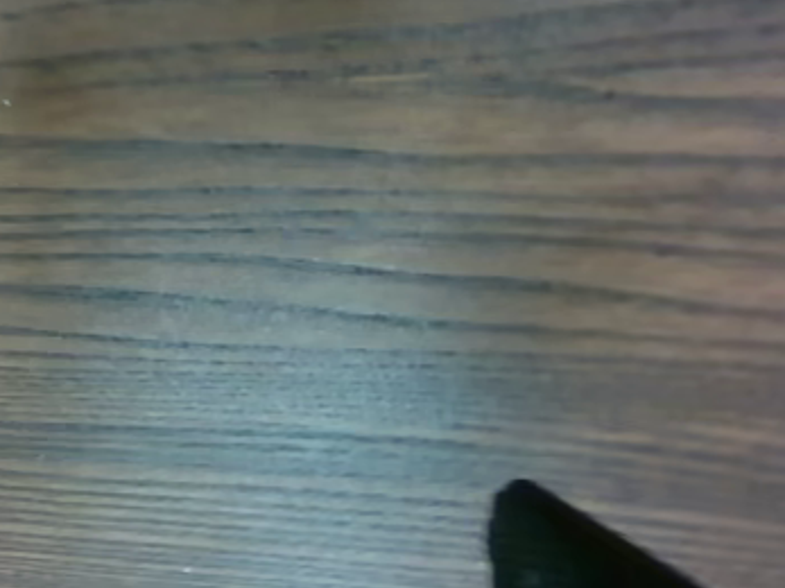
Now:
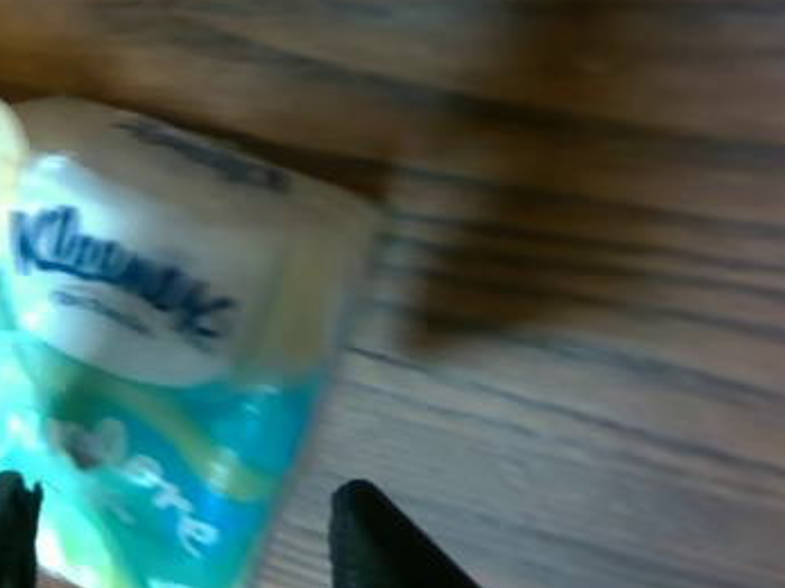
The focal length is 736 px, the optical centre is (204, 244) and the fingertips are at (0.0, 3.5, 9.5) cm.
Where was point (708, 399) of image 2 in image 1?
[159, 308]
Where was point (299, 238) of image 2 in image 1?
out of view
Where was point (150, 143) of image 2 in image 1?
out of view
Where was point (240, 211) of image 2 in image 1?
out of view
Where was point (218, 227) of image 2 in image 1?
out of view
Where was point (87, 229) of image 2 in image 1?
out of view
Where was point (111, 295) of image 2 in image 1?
out of view
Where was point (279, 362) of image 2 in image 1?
out of view
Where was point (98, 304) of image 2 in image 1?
out of view
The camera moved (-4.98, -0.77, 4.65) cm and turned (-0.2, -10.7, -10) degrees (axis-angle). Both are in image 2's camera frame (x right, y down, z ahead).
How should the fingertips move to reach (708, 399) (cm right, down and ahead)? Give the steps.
Match in image 1: (159, 308)
Lens distortion: small
Corrected for the turn = (159, 308) rotated by (0.2, 10.7, 10) degrees = (286, 309)
Parallax in x = 286 - 708 = -422 px
Pixels from centre = 286 - 204 = 82 px
Depth = (focal length × move right - pixels from centre × move ahead) / parallax = (736 × (-4.98) - 82 × 4.65) / (-422) = (-3665.28 - 381.3) / (-422) = -4046.58 / (-422) = 9.6 cm
Right of the camera = (x - centre x) × depth / focal length = (708 - 204) × 9.6 / 736 = 6.6 cm
Down from the camera = (y - centre y) × depth / focal length = (399 - 244) × 9.6 / 736 = 2.0 cm
From the fingertips = (right, down, depth) - fingertips = (6.6, 2.0, 9.6) - (0.0, 3.5, 9.5) = (6.6, -1.5, 0.1) cm
Is that point where the fingertips would close? no
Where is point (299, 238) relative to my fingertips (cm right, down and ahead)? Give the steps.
Match in image 1: out of view, so can't triangulate
Depth by eye ≈ 8.5 cm
Right of the camera = (x - centre x) × depth / focal length = (299 - 204) × 8.5 / 736 = 1.1 cm
Down from the camera = (y - centre y) × depth / focal length = (238 - 244) × 8.5 / 736 = -0.1 cm
From the fingertips = (right, down, depth) - fingertips = (1.1, -0.1, 8.5) - (0.0, 3.5, 9.5) = (1.1, -3.6, -1.0) cm
Is that point where the fingertips would close? no
